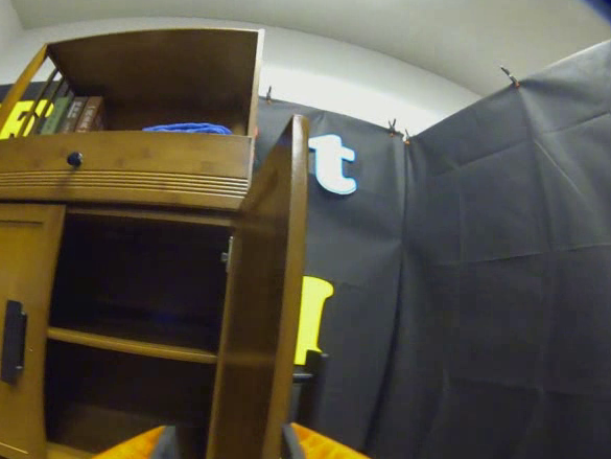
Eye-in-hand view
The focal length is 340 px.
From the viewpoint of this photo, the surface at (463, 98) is 2.415 m away.
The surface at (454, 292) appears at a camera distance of 0.963 m.
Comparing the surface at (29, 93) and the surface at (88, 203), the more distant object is the surface at (29, 93).
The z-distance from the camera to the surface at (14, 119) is 0.843 m.
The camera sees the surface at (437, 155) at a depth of 1.223 m.
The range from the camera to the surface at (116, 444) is 0.477 m.
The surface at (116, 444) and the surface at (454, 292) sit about 1.027 m from each other.
